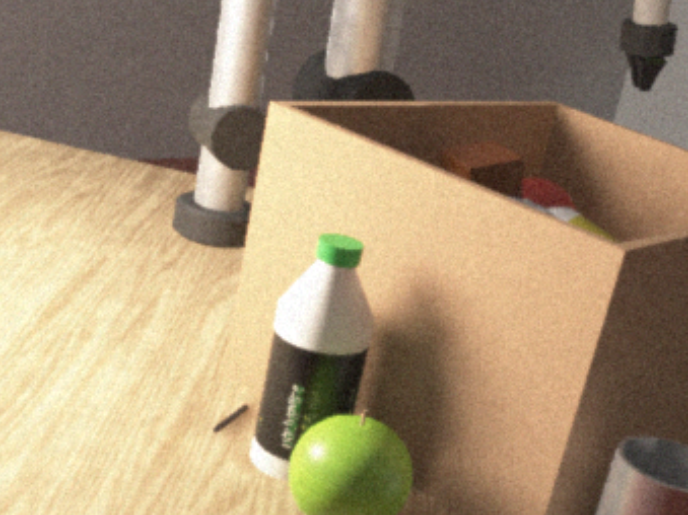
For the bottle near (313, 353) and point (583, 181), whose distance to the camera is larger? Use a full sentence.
Between the bottle near (313, 353) and point (583, 181), the more distant from the lens is point (583, 181).

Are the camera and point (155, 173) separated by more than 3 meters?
No.

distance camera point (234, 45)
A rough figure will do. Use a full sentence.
Point (234, 45) lies at roughly 1.13 meters from the camera.

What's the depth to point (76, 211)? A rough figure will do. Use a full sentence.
Looking through the camera, point (76, 211) is about 1.20 meters away.

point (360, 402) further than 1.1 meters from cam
No.

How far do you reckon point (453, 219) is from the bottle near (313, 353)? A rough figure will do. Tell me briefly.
Straight-line distance, point (453, 219) to the bottle near (313, 353): 0.13 meters.

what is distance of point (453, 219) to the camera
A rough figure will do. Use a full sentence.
In camera coordinates, point (453, 219) has a depth of 0.74 meters.

